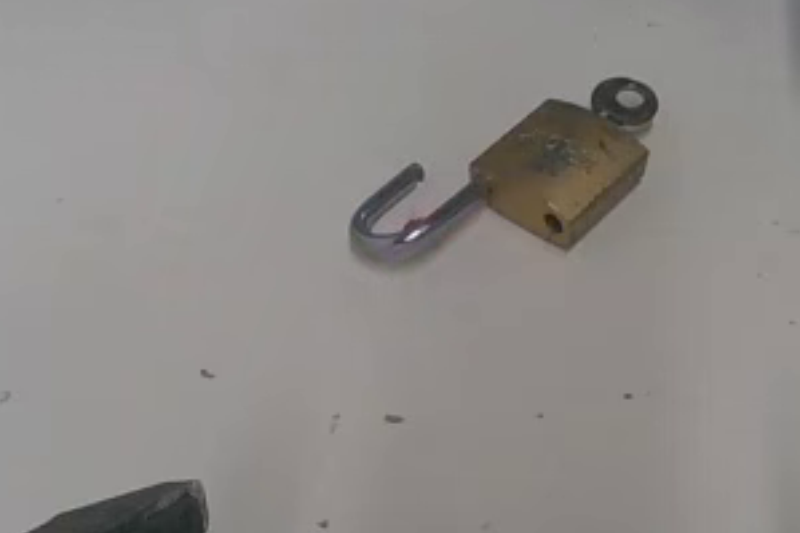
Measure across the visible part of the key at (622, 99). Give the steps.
Physical size: about 1.3 cm
Opposite edges: (595, 86), (655, 116)
Size in pixels = sqrt((655 - 595)^2 + (116 - 86)^2) = 67 px
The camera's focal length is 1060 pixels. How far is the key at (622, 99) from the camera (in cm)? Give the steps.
Depth = focal length * physical size / size in pixels = 1060 * 1.3 / 67 = 20.6 cm
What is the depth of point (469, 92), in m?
0.20
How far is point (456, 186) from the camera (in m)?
0.19
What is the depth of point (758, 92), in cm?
19.8
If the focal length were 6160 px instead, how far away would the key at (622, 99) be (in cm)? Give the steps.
Depth = focal length * physical size / size in pixels = 6160 * 1.3 / 67 = 119.5 cm
